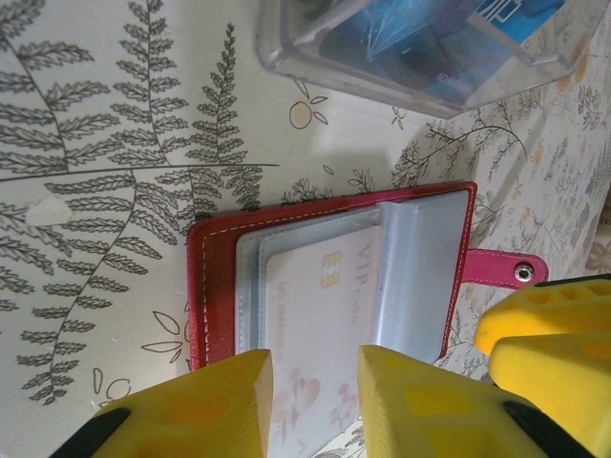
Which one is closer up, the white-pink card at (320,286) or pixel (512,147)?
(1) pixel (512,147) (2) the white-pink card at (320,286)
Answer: 2
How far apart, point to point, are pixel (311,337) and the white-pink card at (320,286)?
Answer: 2 centimetres
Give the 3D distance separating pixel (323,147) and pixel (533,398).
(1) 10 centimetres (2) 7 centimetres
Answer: 1
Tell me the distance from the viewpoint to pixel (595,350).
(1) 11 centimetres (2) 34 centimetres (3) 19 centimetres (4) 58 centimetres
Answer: 1
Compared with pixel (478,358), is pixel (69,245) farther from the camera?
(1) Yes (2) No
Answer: 2
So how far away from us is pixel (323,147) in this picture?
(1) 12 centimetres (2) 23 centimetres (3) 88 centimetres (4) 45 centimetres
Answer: 1
